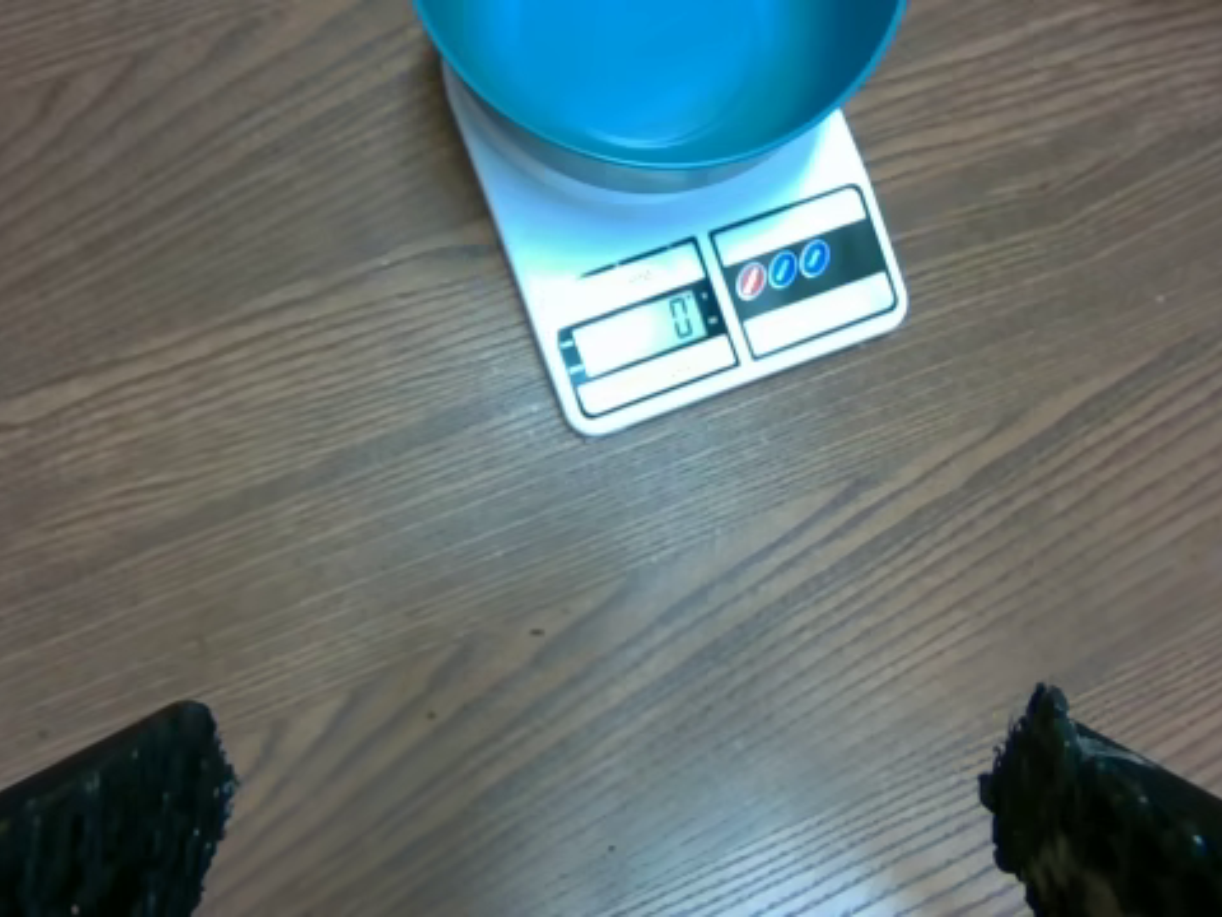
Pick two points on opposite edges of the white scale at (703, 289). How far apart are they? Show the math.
True span ≈ 15.2 cm
Edges: (509, 259), (852, 136)
Apparent span = sqrt((852 - 509)^2 + (259 - 136)^2) = 364 px
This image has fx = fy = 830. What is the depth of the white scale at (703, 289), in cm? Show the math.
Distance = focal length * true span / apparent span = 830 * 15.2 / 364 = 34.7 cm
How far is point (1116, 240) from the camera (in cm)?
37.4
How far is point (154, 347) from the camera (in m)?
0.337
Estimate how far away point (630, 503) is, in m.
0.346
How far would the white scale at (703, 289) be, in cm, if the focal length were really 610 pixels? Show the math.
Distance = focal length * true span / apparent span = 610 * 15.2 / 364 = 25.5 cm
